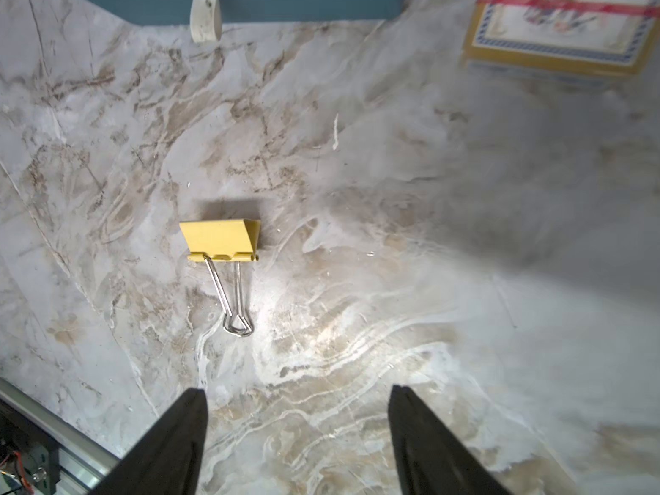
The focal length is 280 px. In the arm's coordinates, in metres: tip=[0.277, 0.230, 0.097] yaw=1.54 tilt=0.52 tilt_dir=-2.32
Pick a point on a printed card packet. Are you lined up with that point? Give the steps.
Printed card packet: pixel (567, 26)
Going straight down, the gripper lands at: (355, 313)
Error right in the picture ≈ 0.078 m
Error up in the picture ≈ 0.122 m
Picture right, in the arm's axes = (cos(yaw), sin(yaw)) = (cos(1.54), sin(1.54)) = (0.031, 1.000)
Picture up, in the arm's axes = (-sin(yaw), cos(yaw)) = (-1.000, 0.031)
Move = error right * picture right + error up * picture up = 0.078 * (0.031, 1.000) + 0.122 * (-1.000, 0.031) = (-0.120, 0.082) m
Target = tip + move = (0.277, 0.230) + (-0.120, 0.082) = (0.157, 0.312) m
Distance to move = sqrt((-0.120)^2 + 0.082^2) = 0.145 m
Lined up (within 0.02 m)? 0.145 >= 0.02, so no
